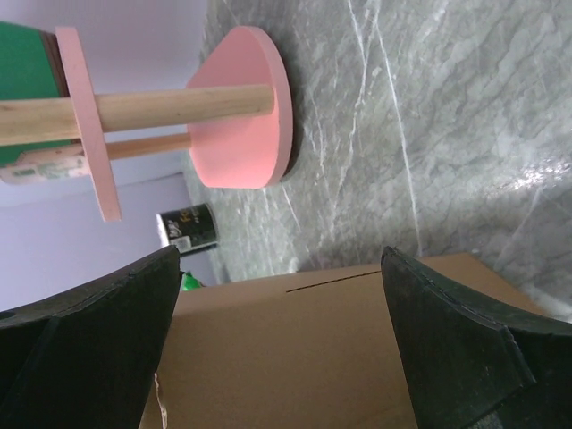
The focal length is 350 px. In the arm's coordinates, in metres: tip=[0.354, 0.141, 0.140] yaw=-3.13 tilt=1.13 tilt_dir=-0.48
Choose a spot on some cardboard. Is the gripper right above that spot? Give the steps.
Cardboard: at (295, 350)
Where the gripper would land: (479, 201)
Error right in the picture ≈ 0.019 m, ignoring height (the point only appears left of the landing spot because of the viewpoint)
Error up in the picture ≈ -0.035 m
Picture right, in the arm's axes = (cos(yaw), sin(yaw)) = (cos(-3.13), sin(-3.13)) = (-1.000, -0.012)
Picture up, in the arm's axes = (-sin(yaw), cos(yaw)) = (0.012, -1.000)
Move = error right * picture right + error up * picture up = 0.019 * (-1.000, -0.012) + (-0.035) * (0.012, -1.000) = (-0.019, 0.035) m
Goal = tip + move = (0.354, 0.141) + (-0.019, 0.035) = (0.335, 0.176) m
Length of the move = sqrt((-0.019)^2 + 0.035^2) = 0.040 m
Lined up (within 0.02 m)? 0.040 >= 0.02, so no
